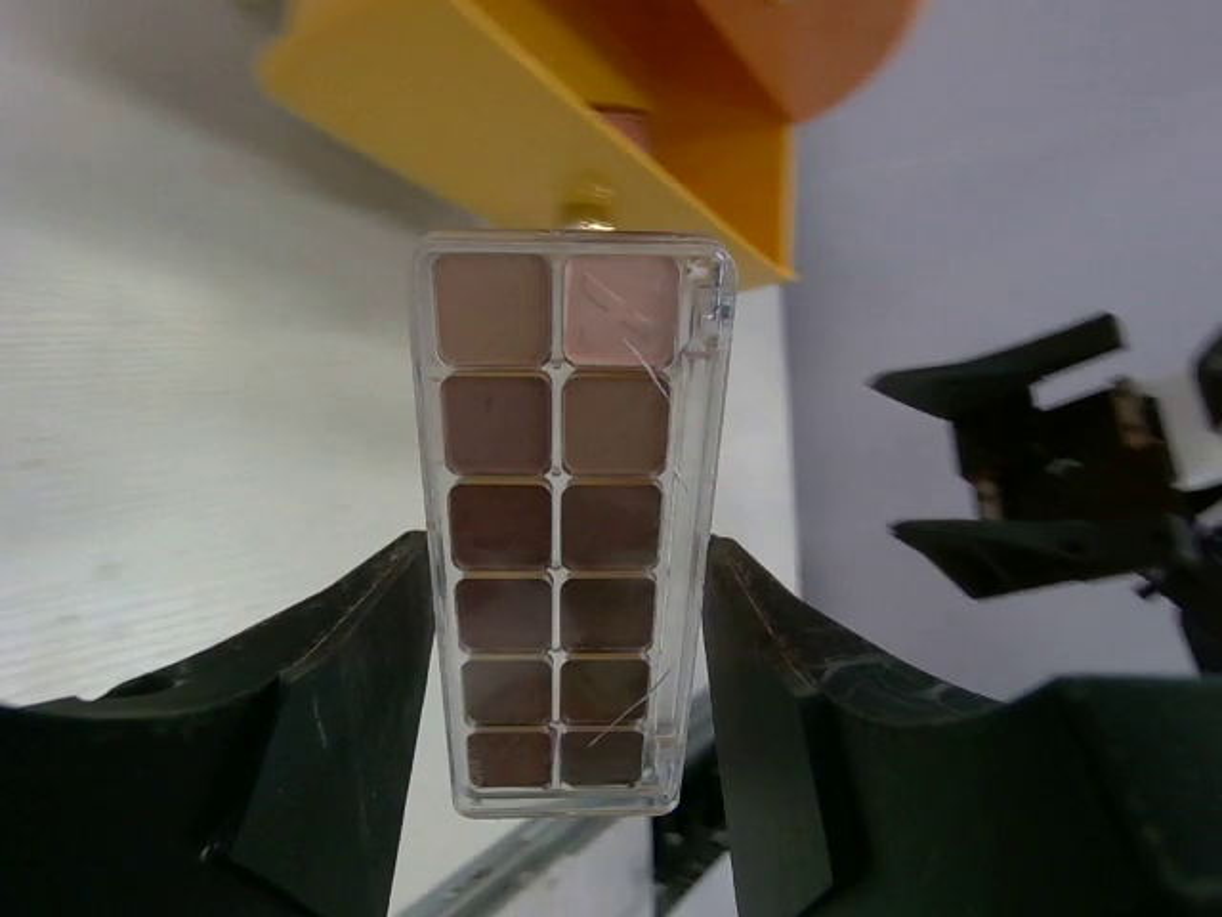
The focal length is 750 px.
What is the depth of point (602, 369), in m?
0.13
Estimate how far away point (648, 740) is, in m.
0.16
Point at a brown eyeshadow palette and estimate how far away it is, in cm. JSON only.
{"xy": [569, 352], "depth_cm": 12.6}
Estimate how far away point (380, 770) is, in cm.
10.7
